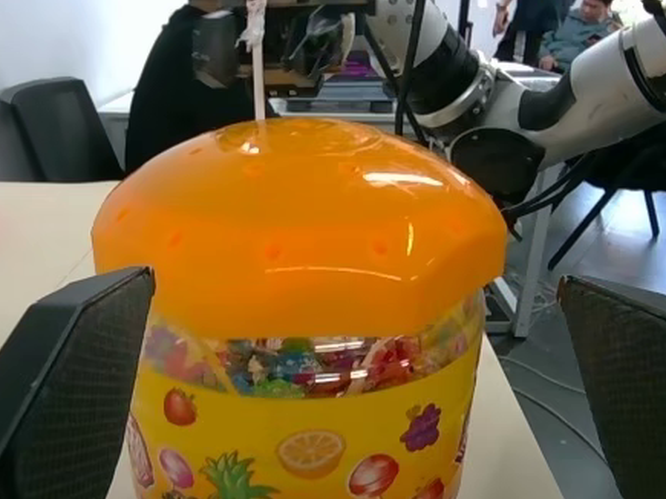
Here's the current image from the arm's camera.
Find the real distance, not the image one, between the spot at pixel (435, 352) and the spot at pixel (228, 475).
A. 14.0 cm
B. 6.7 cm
B
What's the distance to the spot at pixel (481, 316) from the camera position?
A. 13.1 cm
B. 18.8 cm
B
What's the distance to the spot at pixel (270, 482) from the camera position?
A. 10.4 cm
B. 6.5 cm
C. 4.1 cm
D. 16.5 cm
D
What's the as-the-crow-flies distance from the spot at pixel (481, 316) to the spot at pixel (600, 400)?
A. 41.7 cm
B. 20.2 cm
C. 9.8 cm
C
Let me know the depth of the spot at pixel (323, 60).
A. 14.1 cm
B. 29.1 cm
B
